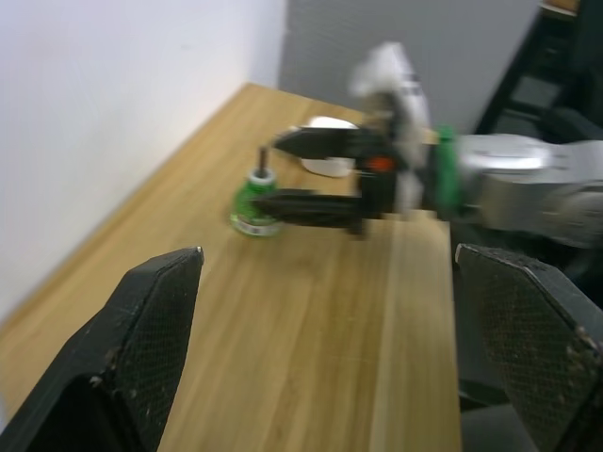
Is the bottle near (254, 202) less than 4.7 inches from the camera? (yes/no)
No.
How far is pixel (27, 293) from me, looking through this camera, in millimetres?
Roughly 237 millimetres.
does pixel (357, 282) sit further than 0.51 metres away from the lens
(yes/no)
No.
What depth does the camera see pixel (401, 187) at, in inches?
Roughly 9.8 inches.
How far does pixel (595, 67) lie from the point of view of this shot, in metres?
Roughly 0.826 metres.
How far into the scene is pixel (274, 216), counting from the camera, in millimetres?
Roughly 276 millimetres.
